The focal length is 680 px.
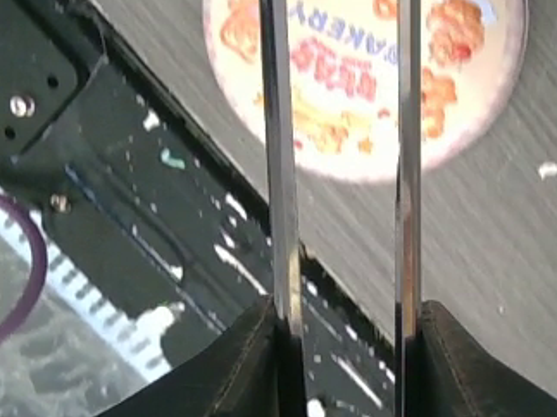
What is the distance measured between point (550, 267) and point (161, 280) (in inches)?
7.87

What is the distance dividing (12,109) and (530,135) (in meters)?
0.246

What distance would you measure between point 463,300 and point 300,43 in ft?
0.466

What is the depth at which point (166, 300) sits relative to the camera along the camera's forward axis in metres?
0.374

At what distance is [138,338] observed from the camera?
0.392 meters

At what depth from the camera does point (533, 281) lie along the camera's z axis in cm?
30.3

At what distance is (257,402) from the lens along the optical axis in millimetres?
97

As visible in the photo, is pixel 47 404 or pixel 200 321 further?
pixel 47 404

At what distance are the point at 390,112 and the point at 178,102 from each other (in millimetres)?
112

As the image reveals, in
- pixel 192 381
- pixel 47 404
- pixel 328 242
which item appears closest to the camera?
pixel 192 381

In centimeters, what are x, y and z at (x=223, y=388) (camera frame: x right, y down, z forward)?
(-0.7, 2.5, 9.3)

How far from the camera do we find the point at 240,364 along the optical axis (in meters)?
0.103

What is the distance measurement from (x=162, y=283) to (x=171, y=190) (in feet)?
0.178

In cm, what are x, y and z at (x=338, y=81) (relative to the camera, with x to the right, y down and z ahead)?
(2.6, -5.3, 28.5)

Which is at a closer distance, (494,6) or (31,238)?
(494,6)

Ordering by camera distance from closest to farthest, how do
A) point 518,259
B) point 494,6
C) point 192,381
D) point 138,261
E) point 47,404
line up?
point 192,381
point 494,6
point 518,259
point 138,261
point 47,404

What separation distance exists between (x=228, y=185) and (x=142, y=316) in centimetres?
9.7

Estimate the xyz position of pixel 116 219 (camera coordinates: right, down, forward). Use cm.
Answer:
(-8.3, 0.6, 36.4)

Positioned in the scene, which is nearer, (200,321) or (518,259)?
(518,259)

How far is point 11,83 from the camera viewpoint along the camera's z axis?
1.134 feet

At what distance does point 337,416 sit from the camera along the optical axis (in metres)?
0.370

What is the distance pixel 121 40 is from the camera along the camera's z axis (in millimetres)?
340

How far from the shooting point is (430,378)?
0.336 feet
